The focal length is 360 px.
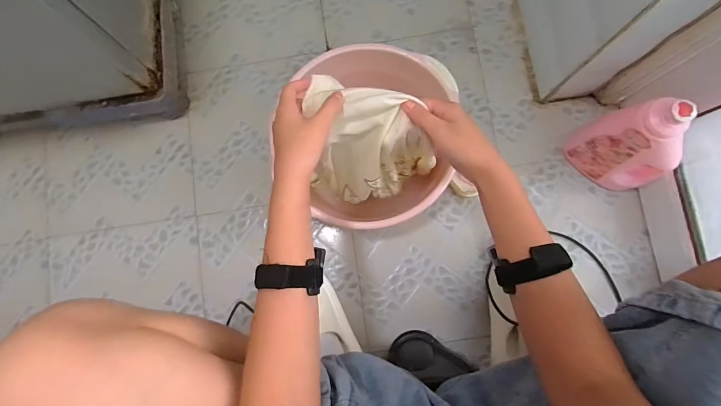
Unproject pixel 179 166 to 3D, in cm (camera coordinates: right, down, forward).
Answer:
(-36.0, -7.2, 71.5)

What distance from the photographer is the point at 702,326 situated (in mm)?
257

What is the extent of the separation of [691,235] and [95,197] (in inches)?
41.86

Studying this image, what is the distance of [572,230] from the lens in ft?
2.16

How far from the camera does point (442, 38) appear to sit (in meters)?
0.72

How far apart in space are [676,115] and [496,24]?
0.38 meters

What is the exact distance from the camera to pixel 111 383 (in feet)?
0.84

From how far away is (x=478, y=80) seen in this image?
709mm

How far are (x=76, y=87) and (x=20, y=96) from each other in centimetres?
6.9

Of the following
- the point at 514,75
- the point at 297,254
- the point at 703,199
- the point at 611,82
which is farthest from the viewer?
the point at 514,75

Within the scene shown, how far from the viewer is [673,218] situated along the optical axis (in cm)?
59.4

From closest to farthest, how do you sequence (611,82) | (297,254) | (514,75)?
1. (297,254)
2. (611,82)
3. (514,75)

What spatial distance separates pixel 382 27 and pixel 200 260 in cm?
58.7

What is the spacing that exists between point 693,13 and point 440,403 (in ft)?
1.86

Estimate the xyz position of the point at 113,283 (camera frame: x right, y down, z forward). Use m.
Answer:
(-0.472, 0.154, 0.685)

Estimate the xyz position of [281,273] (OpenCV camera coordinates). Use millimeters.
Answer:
(-72, 64, 326)

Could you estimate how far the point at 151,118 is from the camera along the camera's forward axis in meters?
0.71

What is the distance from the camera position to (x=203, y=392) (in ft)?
0.97

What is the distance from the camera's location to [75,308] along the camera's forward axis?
273mm

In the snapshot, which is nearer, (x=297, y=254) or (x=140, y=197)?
(x=297, y=254)

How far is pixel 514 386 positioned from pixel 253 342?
11.79 inches

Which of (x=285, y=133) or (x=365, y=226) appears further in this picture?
(x=365, y=226)

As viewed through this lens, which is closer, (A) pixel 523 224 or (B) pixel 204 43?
(A) pixel 523 224
